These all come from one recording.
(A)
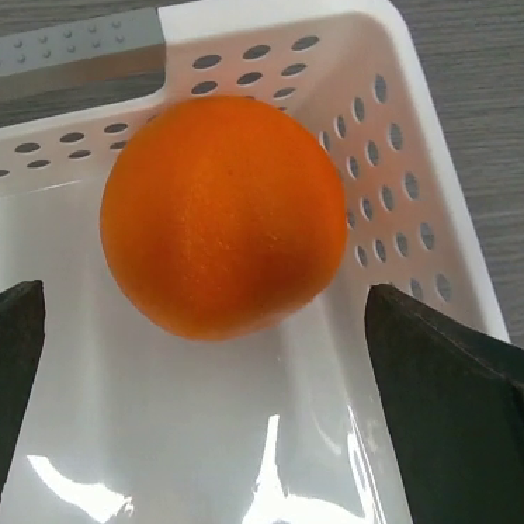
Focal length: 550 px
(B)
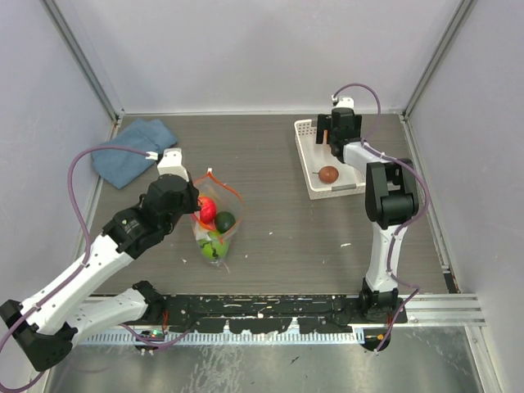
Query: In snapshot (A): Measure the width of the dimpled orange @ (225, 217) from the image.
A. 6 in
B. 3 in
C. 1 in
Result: B. 3 in
